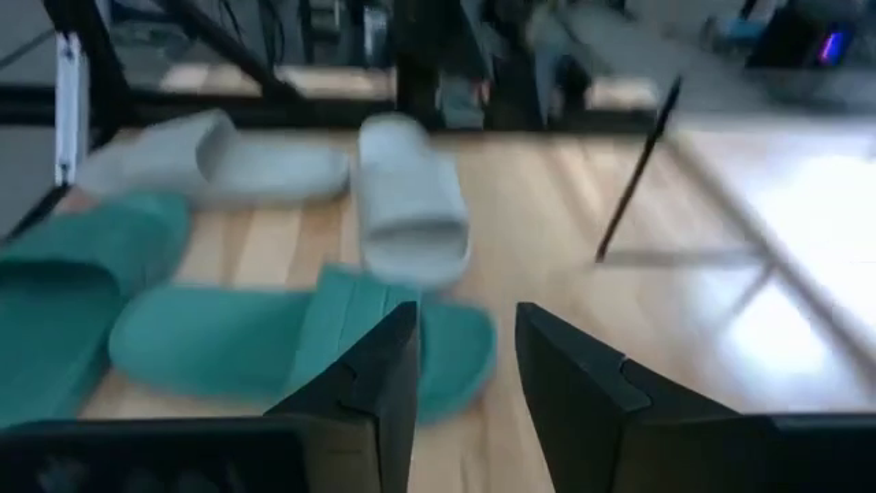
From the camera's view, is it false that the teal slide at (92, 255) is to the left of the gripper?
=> no
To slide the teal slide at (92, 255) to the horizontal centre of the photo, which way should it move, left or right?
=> right
